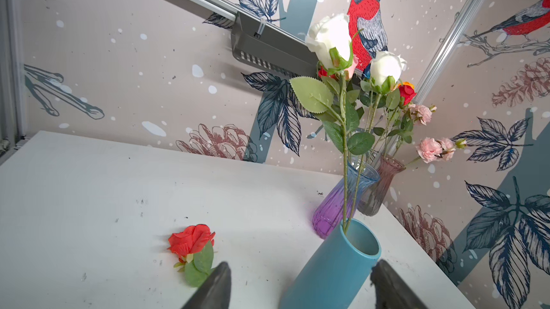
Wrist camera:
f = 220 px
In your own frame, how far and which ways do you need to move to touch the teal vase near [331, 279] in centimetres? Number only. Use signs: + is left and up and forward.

-4.7, -22.1, 14.3

